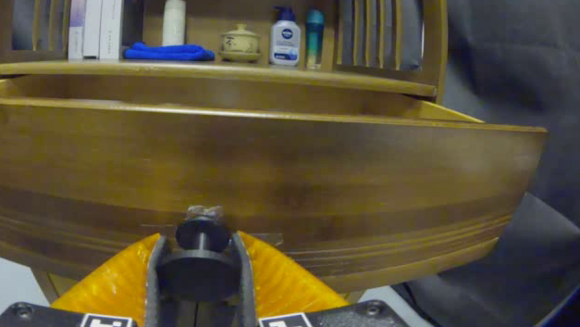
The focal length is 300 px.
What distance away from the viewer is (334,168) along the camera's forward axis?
0.16 metres

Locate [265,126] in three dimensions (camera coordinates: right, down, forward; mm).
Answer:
(-11, -20, 137)

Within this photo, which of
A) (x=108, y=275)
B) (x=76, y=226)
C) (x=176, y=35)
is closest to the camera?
(x=108, y=275)

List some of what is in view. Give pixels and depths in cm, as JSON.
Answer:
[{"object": "small lidded ceramic jar", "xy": [240, 42], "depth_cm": 49.8}, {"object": "slim white spray bottle", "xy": [175, 15], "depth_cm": 47.2}, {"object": "folded blue cloth", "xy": [167, 52], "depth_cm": 41.9}, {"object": "white pump bottle", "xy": [286, 36], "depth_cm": 55.2}, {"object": "drawer", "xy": [209, 170], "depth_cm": 13.9}]

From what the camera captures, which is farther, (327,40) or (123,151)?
(327,40)

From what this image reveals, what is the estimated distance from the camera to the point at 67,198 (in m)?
0.12

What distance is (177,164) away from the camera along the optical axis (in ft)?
0.44

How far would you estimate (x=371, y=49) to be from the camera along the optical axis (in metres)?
0.48

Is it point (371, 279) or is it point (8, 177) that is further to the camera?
point (371, 279)

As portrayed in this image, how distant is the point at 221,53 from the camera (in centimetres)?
51.8

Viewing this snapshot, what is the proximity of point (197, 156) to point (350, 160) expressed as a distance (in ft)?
0.26

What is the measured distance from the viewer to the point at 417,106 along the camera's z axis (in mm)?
323

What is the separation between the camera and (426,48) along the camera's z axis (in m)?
0.32

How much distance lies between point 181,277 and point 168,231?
0.145ft

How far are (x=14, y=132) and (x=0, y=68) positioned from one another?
0.744ft

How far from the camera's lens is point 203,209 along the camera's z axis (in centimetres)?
14.4

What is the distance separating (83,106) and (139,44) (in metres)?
0.40

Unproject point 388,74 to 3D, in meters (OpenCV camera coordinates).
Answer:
(0.158, -0.143, 0.416)
